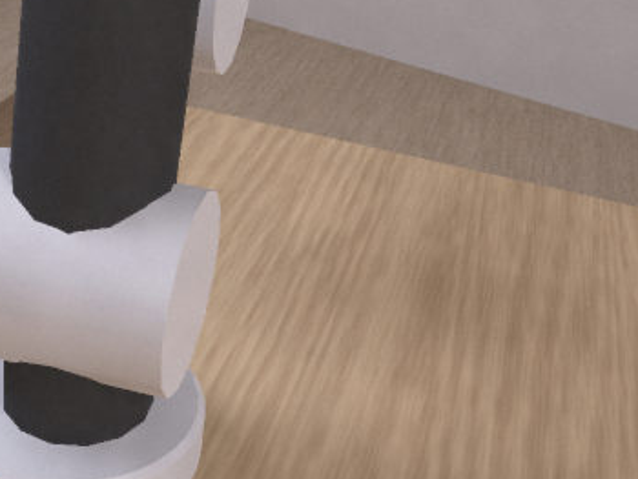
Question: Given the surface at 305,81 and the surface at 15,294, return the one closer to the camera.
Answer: the surface at 15,294

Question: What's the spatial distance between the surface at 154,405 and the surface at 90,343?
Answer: 9.3 centimeters

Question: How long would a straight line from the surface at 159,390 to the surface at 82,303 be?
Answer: 5.6 centimeters

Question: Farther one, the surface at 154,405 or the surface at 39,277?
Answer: the surface at 154,405

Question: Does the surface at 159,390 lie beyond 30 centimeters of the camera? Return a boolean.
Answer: true

